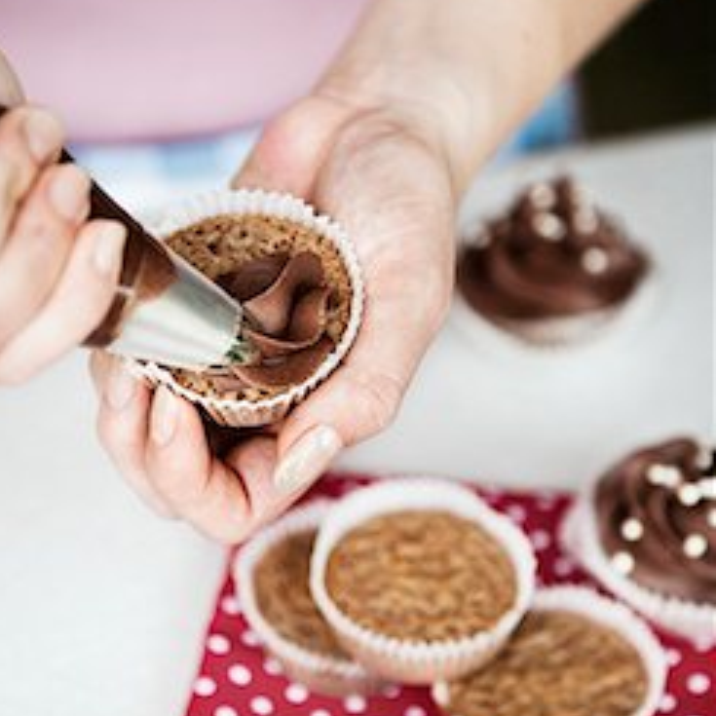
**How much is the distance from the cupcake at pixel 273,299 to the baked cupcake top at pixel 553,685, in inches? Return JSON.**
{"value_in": 5.7}

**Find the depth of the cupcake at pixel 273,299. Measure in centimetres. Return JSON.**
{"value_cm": 68.6}

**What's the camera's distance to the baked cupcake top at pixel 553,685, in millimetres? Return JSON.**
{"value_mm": 722}

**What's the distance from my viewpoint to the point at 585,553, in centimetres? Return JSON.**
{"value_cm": 76.0}

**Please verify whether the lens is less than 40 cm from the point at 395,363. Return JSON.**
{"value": false}

